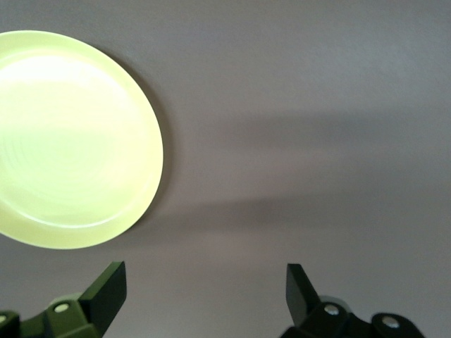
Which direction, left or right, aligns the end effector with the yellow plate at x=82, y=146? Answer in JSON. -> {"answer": "left"}
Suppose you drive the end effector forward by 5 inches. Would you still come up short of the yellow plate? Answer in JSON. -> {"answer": false}
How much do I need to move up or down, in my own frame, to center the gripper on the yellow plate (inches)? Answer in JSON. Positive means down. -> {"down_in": -2.8}
